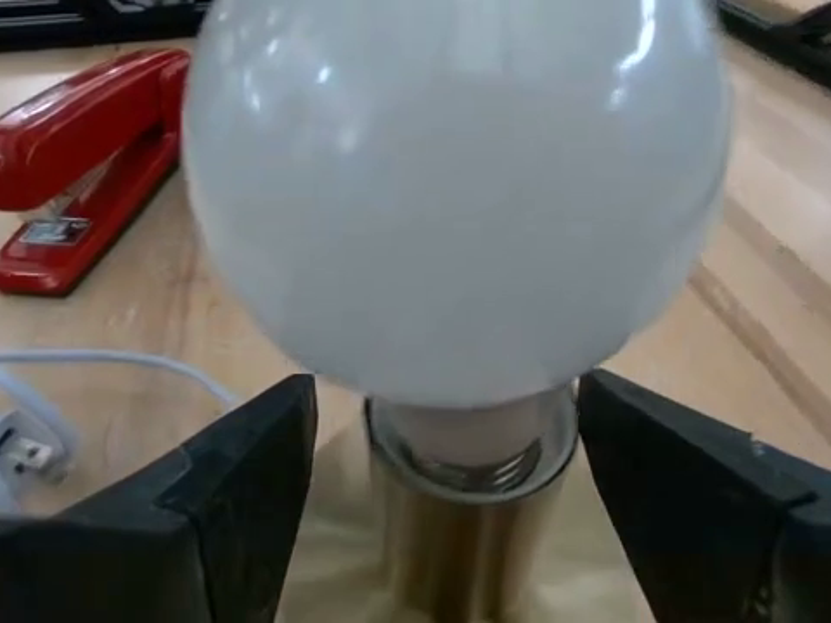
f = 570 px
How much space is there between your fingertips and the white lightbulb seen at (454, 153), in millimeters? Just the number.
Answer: 65
